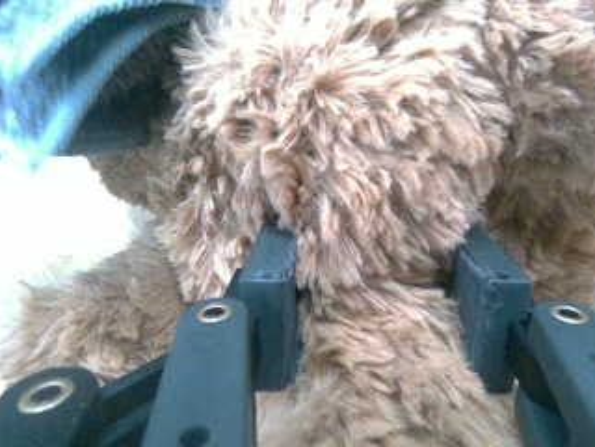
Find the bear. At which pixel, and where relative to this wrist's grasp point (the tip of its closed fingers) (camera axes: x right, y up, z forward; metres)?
[357, 140], offset (-0.006, 0.023, -0.030)

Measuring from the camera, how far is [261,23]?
0.090 m

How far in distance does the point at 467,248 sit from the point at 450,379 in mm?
26

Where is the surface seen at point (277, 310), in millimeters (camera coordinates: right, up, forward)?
(-3, -16, 74)

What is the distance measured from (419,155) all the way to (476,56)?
23mm

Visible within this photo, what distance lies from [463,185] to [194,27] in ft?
0.238

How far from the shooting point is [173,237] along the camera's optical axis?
0.351 ft

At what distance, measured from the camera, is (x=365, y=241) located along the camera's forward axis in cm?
8.2

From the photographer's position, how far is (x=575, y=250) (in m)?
0.101

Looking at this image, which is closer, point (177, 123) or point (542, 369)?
point (542, 369)

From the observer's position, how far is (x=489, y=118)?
0.080 meters

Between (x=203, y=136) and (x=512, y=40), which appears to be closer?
(x=512, y=40)

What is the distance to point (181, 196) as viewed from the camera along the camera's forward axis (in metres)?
0.109

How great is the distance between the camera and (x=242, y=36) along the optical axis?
9.1cm

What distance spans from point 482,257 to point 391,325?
0.023 metres

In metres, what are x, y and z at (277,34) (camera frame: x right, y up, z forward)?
(-0.004, 0.041, 0.087)

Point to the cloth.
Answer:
(58, 47)

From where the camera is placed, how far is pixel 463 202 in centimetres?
8.3

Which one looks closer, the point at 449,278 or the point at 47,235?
the point at 449,278
